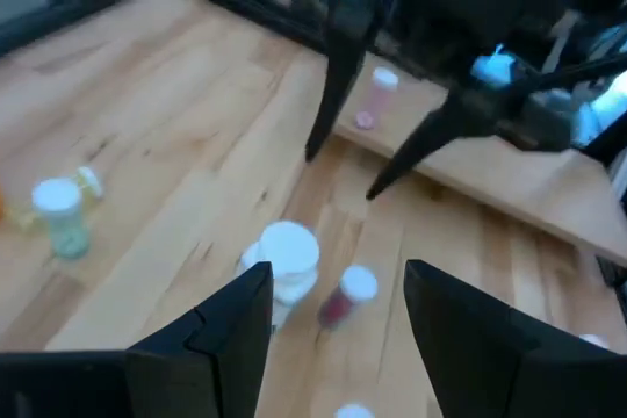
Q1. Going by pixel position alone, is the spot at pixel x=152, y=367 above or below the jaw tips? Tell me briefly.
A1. In the 2D image, the spot at pixel x=152, y=367 is below the jaw tips.

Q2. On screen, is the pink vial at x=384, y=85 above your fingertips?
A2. Yes.

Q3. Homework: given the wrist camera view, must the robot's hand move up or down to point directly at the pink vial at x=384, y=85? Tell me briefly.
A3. Go up to aim at the pink vial at x=384, y=85.

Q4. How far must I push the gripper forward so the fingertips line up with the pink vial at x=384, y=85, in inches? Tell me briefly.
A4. The pink vial at x=384, y=85 is 11.6 inches ahead.

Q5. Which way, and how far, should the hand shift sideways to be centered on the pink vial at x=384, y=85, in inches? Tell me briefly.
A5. Best guess: 2.7 inches right.

